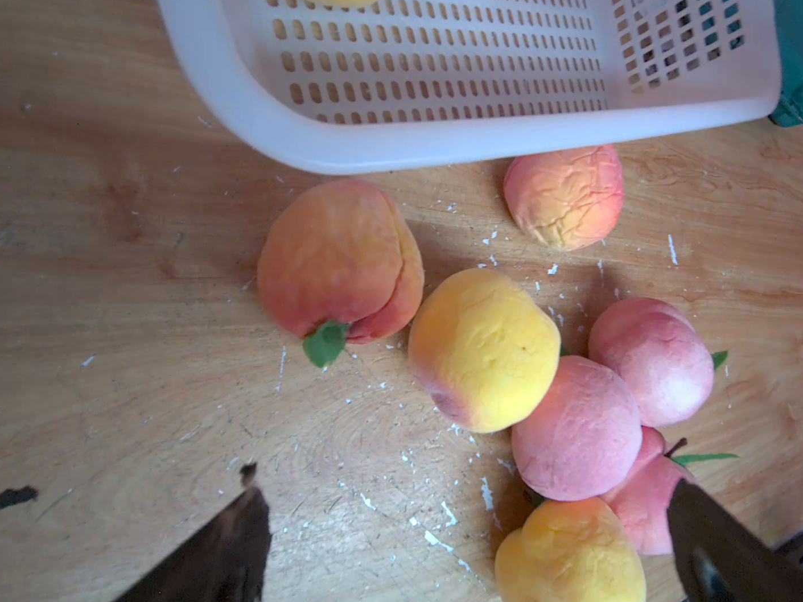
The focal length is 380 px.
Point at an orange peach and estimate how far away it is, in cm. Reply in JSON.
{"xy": [560, 189], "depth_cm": 22.2}
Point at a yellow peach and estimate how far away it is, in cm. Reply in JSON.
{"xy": [485, 340], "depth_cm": 17.5}
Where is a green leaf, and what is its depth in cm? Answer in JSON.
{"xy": [325, 342], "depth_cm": 16.6}
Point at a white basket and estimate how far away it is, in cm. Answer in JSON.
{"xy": [481, 65], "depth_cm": 26.2}
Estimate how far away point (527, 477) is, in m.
0.22
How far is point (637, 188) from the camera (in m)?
0.34
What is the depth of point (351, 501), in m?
0.21
